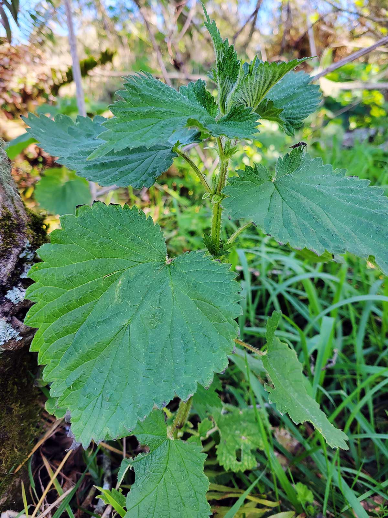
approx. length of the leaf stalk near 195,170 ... 1.2 in.
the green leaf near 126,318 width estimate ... 3.9 in.
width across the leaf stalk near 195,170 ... 0.1 in.
